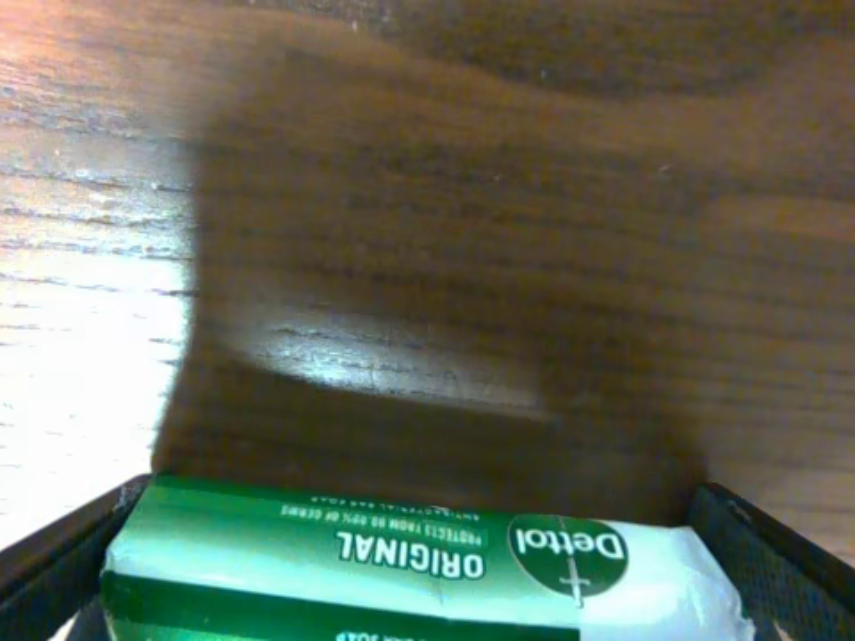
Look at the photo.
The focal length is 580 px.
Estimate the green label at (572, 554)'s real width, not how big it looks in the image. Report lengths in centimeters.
1.5 cm
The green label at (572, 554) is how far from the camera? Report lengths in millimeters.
77 mm
